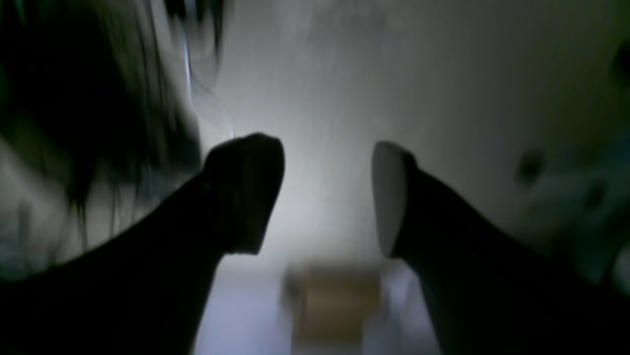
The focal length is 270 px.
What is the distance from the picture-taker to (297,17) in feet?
0.654

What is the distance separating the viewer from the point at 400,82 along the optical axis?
233 mm

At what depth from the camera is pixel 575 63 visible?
226 millimetres

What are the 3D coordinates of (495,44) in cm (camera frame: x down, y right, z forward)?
(-10.7, 14.5, 21.6)

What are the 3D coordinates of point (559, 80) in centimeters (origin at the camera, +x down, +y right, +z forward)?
(-8.6, 21.6, 23.6)

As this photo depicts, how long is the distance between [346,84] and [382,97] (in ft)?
0.115

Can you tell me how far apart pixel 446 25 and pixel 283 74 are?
13.2 centimetres

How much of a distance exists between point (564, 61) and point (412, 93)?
12.8cm

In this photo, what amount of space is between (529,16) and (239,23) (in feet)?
0.714

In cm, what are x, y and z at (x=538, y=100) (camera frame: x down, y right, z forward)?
(-7.1, 20.4, 24.5)

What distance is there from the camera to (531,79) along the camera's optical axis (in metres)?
0.235

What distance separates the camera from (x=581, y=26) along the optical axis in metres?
0.206

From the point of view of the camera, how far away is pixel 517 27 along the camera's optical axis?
0.677ft

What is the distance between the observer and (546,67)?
229 millimetres

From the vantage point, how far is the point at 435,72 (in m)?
0.229

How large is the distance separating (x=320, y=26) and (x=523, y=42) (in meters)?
0.164

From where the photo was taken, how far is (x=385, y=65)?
22.4 centimetres

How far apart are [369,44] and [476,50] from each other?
88mm
